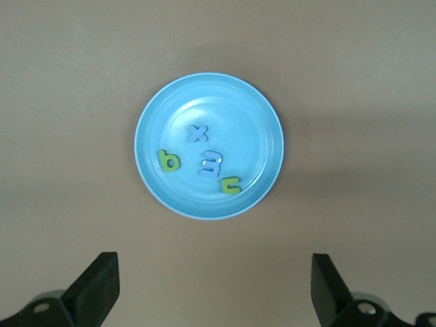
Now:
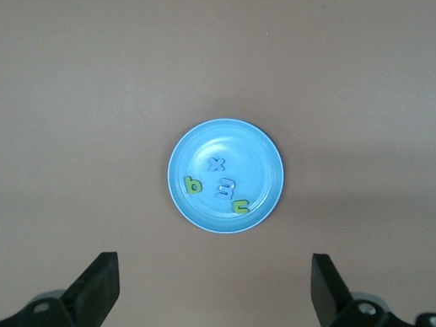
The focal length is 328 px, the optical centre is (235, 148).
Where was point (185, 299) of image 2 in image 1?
[166, 299]
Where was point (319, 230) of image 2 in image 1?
[327, 210]
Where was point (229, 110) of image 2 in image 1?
[212, 63]
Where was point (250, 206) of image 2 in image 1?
[242, 185]
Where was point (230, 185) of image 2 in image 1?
[216, 159]
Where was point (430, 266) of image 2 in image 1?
out of view
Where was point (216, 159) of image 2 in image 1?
[197, 127]
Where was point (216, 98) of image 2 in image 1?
[193, 46]
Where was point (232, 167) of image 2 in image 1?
[217, 136]
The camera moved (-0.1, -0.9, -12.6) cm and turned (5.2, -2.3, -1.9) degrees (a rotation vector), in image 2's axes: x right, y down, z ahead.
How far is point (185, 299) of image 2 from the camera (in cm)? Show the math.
In image 1: (166, 299)
Lens distortion: small
With the camera's turn undone = (166, 299) rotated by (-5.2, 2.3, 1.9) degrees = (171, 333)
Shift in y = 333 - 299 = 34 px
Pixels from centre = 333 - 148 = 185 px
Depth = (focal length * move down - pixels from centre * move ahead) / shift = (328 * (-0.9) - 185 * (-12.6)) / 34 = (-295.2 - (-2331)) / 34 = 2035.8 / 34 = 59.9 cm
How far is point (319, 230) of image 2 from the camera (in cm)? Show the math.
In image 1: (327, 210)
Lens distortion: small
With the camera's turn undone = (327, 210) rotated by (-5.2, 2.3, 1.9) degrees = (341, 246)
Shift in x = 341 - 319 = 22 px
Pixels from centre = 341 - 235 = 106 px
Depth = (focal length * move right - pixels from centre * move ahead) / shift = (328 * (-0.1) - 106 * (-12.6)) / 22 = (-32.8 - (-1335.6)) / 22 = 1302.8 / 22 = 59.2 cm
